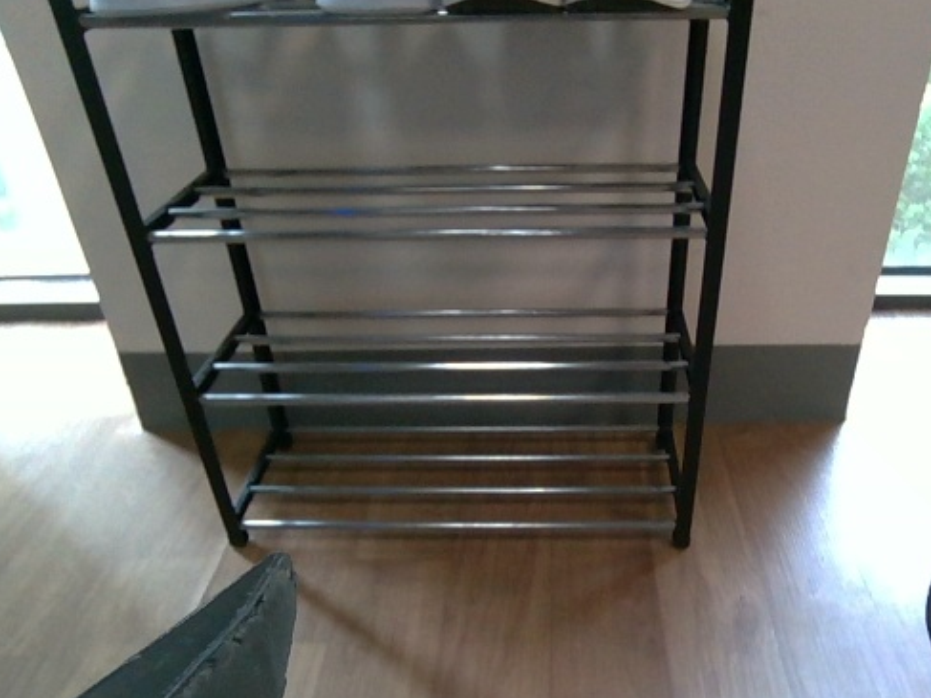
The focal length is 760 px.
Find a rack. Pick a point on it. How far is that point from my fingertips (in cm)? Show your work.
Where the fingertips would meet: pixel (611, 581), depth ≈ 10.0 cm
Rack: pixel (603, 459), depth ≈ 93.1 cm
Forward = object depth − fingertip depth = 93.1 − 10.0 = 83.1 cm
Right of the fingertips ≈ 5.5 cm
Down from the fingertips ≈ 3.8 cm
Total distance = √(forward² + right² + down²) = √(83.1² + 5.5² + 3.8²) = 83.4 cm
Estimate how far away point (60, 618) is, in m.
0.748
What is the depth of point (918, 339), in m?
1.212
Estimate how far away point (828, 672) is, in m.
0.690
